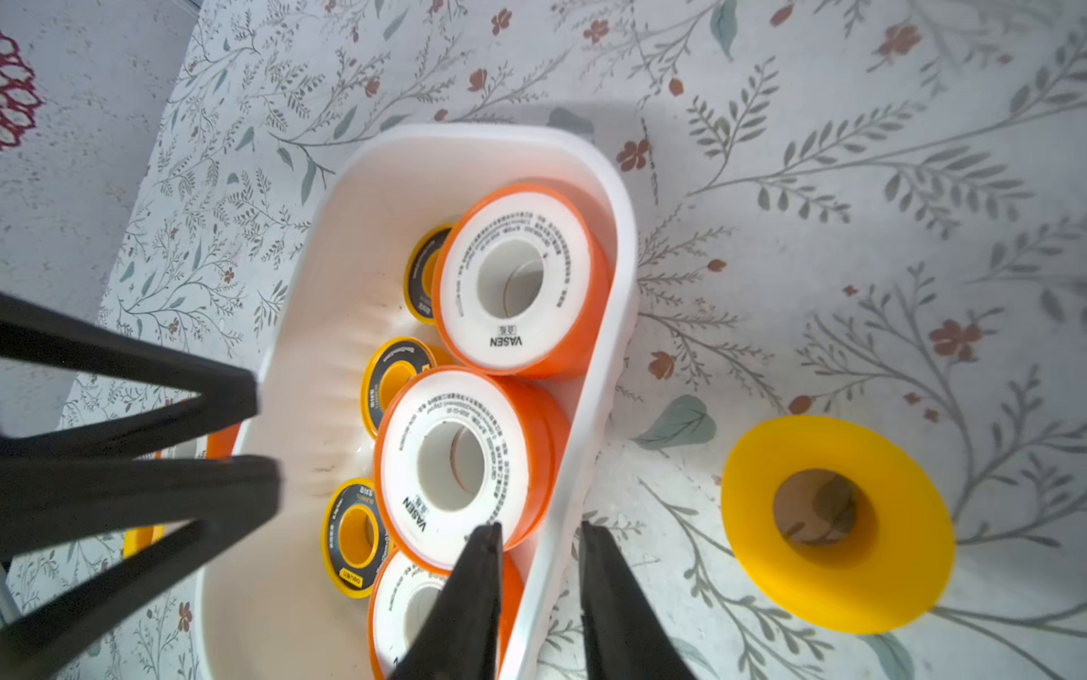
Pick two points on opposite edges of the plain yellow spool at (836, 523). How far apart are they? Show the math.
Real size ≈ 5.8 cm
Edges: (796, 616), (875, 433)
Size in the image = √((875 - 796)² + (616 - 433)²) = 199 px
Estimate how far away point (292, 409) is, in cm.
19.3
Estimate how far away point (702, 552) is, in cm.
15.1
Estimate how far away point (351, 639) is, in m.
0.196
